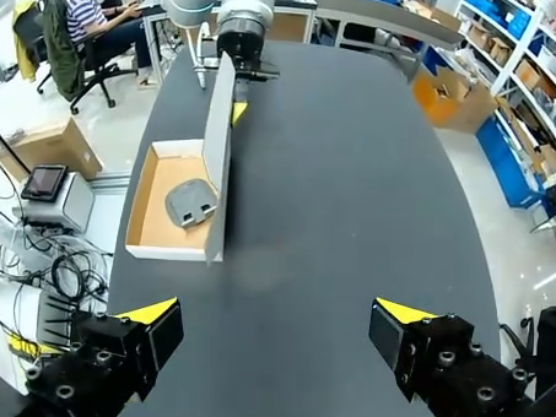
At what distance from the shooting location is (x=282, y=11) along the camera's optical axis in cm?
112.2

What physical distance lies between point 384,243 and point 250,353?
10.68 inches

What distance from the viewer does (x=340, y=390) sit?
0.285m

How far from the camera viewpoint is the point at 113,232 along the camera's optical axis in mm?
1032

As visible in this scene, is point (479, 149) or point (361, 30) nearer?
point (479, 149)

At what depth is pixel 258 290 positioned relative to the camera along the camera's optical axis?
0.348 meters

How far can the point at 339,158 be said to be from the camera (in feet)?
1.579

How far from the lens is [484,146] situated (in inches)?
70.18

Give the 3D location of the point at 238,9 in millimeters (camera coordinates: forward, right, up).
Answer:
(327, -64, 326)

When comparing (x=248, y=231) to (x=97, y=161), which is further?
(x=97, y=161)

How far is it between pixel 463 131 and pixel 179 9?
2431mm

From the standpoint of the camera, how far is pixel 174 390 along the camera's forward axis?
26.4 centimetres

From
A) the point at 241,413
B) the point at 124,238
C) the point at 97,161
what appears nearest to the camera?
the point at 241,413

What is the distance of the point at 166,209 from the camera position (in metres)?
0.393

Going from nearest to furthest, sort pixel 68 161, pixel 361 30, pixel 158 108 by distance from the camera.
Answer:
1. pixel 158 108
2. pixel 68 161
3. pixel 361 30

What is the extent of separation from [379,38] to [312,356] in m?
2.933

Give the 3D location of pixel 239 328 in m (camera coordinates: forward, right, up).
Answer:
(0.319, -0.051, -0.160)

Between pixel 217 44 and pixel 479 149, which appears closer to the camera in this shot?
pixel 217 44

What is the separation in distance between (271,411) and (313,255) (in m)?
0.237

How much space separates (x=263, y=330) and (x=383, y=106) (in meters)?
0.587

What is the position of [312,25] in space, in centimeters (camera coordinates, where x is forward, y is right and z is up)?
(122.7, 19.8, 107.4)

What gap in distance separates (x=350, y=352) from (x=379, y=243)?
0.182 metres

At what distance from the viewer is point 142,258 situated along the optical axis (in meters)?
0.349
